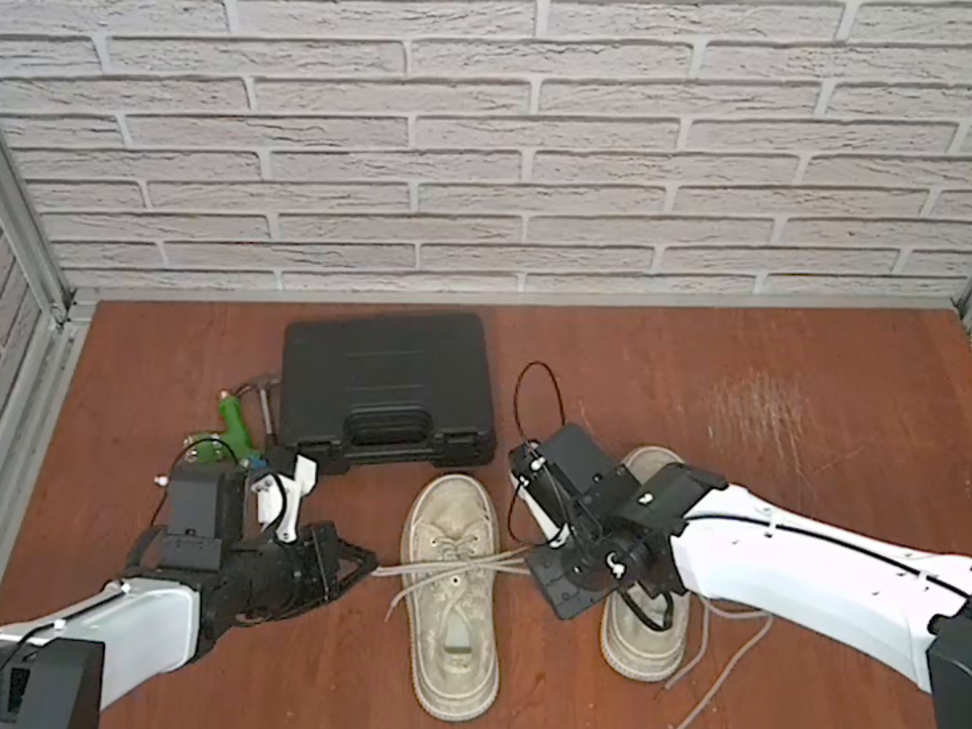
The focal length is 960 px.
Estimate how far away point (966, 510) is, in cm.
104.8
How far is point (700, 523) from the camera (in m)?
0.621
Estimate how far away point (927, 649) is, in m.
0.480
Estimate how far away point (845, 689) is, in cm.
91.7
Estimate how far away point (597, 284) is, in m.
1.259
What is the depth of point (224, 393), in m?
1.111
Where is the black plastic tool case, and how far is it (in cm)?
(411, 382), 107.8 cm
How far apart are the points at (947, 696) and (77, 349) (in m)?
1.031
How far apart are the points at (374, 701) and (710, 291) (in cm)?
69.2
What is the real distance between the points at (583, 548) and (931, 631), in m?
0.287
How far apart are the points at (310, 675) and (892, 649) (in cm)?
56.6
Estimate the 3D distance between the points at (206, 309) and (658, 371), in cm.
57.2
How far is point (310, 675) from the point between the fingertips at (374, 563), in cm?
12.3
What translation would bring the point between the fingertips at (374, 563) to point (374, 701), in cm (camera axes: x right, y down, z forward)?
0.2, 12.7, -1.6
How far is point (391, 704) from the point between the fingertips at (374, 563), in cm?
13.1
